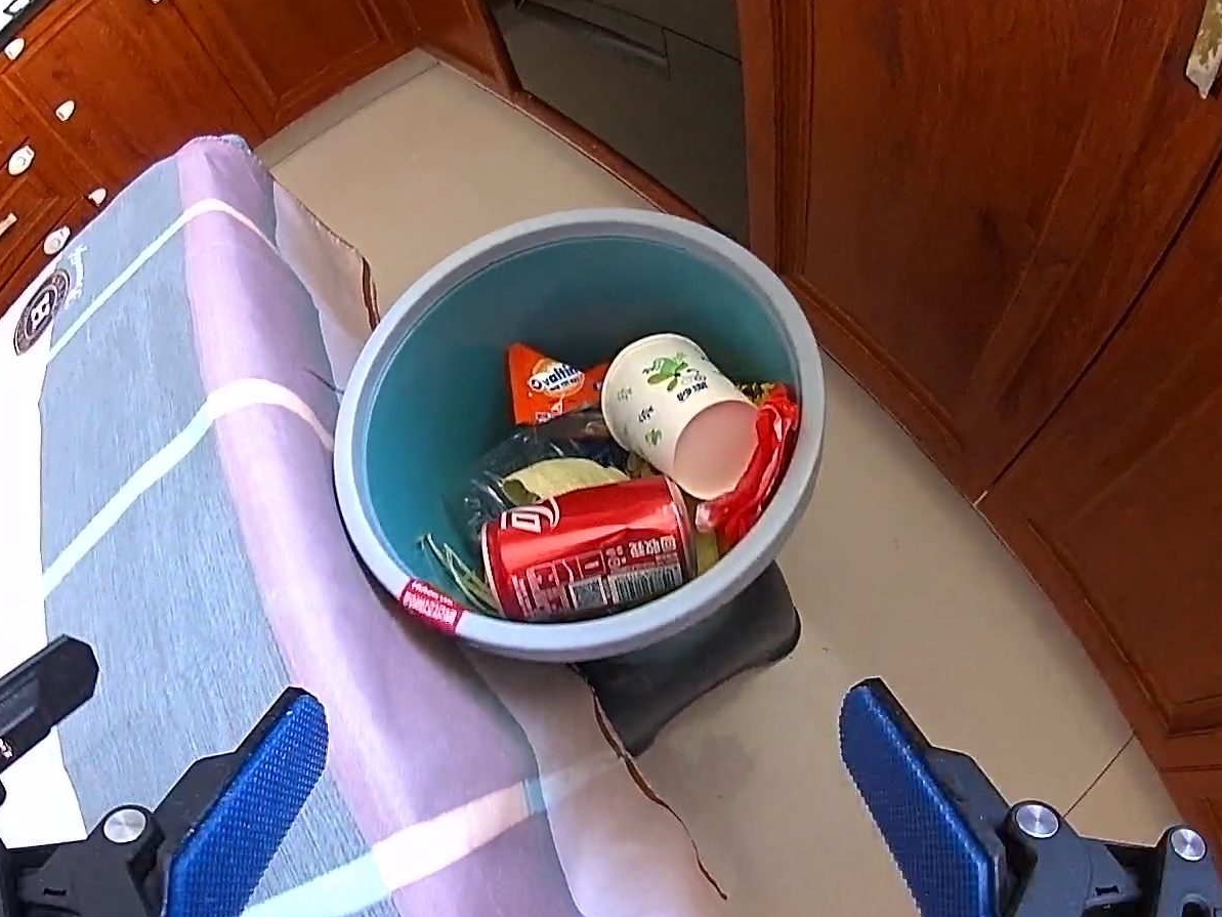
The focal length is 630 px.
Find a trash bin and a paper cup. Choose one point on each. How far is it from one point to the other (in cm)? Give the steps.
Trash bin: at (573, 282), depth ≈ 35.3 cm
Paper cup: at (675, 411), depth ≈ 28.9 cm
Offset across the image ≈ 10.1 cm
Depth offset = 35.3 - 28.9 = 6.4 cm
Total distance = √(offset across the image² + depth offset²) = √(10.1² + 6.4²) = 12.0 cm
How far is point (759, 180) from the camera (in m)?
0.532
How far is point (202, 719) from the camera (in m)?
0.200
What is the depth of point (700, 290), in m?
0.322
